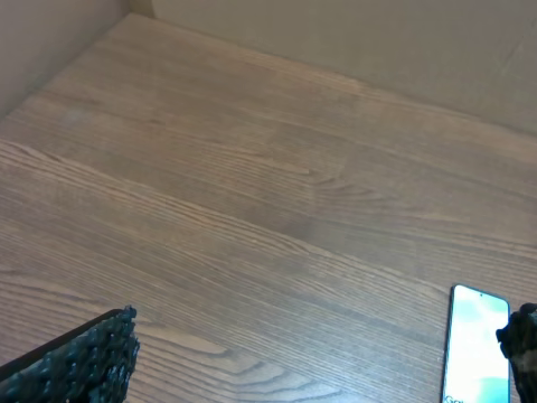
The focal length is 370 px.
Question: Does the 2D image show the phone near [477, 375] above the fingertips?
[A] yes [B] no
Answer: [B]

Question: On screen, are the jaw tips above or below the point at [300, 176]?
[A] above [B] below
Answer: [B]

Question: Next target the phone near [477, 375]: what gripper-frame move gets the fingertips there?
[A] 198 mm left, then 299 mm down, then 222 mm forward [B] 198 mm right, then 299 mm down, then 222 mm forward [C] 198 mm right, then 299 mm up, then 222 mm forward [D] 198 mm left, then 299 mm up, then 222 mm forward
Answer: [B]

